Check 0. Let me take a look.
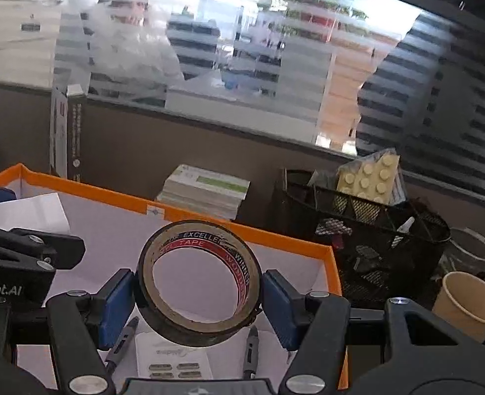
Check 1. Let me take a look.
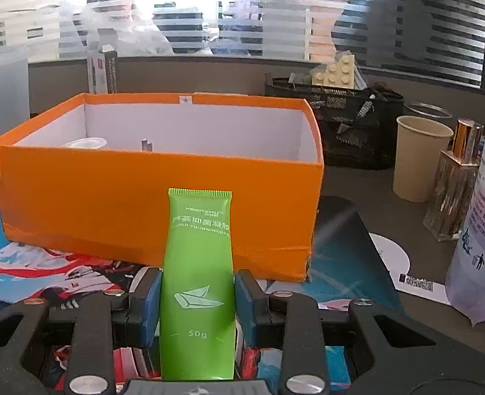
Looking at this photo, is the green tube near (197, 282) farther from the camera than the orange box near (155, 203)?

no

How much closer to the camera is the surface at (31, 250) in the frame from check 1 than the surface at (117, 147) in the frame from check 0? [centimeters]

16.6 centimetres

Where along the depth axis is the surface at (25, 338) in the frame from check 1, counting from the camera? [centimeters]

6.3 centimetres

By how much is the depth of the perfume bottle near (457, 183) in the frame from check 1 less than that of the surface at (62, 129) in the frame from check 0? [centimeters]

6.7 centimetres

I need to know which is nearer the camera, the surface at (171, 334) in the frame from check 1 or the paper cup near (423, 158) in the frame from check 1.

the surface at (171, 334) in the frame from check 1

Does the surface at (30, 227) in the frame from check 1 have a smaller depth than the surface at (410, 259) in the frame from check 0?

yes

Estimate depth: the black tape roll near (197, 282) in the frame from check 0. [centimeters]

31.3 centimetres

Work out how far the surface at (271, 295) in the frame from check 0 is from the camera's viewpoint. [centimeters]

12.7 centimetres

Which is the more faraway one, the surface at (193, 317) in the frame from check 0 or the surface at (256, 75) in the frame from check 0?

the surface at (256, 75) in the frame from check 0

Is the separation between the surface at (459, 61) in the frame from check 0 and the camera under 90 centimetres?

yes

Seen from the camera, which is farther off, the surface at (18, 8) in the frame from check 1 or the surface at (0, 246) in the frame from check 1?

the surface at (18, 8) in the frame from check 1

